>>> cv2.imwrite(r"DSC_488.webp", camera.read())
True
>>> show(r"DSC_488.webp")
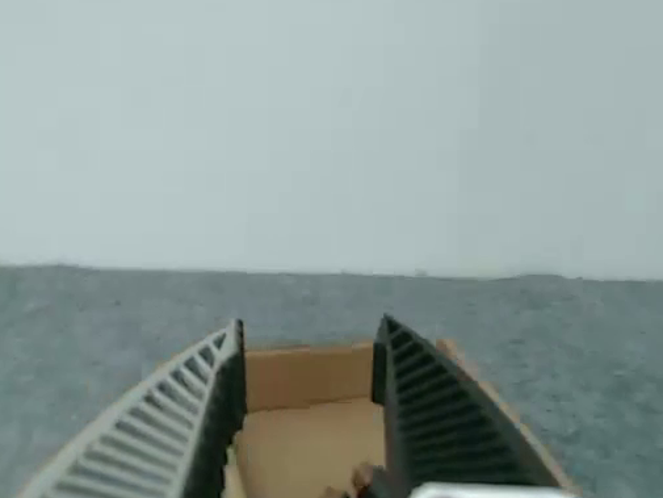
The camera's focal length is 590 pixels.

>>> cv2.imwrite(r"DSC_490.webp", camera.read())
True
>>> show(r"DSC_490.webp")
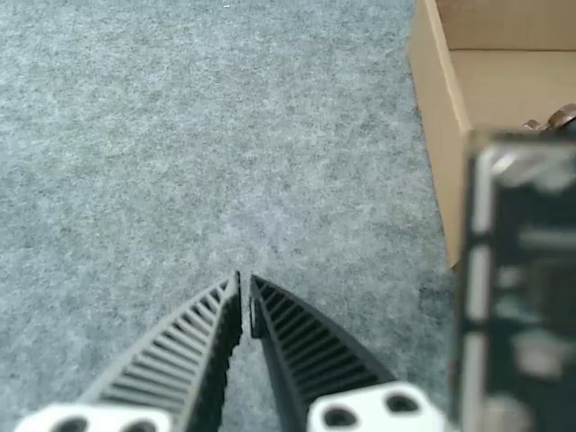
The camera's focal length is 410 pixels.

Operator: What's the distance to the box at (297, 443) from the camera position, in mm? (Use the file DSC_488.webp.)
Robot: 338
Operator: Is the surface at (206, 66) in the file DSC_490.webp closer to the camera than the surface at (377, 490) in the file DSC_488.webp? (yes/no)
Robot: yes
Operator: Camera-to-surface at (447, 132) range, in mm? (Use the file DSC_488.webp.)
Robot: 533
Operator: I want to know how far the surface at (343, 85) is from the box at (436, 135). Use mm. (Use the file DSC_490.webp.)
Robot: 56
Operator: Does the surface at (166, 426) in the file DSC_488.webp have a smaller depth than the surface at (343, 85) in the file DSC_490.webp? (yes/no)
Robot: yes
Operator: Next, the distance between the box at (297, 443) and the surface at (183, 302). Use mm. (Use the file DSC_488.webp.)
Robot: 165
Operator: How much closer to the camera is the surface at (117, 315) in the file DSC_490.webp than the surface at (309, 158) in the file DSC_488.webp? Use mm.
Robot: 349
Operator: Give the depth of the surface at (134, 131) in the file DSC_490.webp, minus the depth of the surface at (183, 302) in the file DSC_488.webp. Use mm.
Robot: -256
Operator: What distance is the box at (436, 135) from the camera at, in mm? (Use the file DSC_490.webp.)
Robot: 184
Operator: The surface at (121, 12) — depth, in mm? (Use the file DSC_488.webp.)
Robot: 430
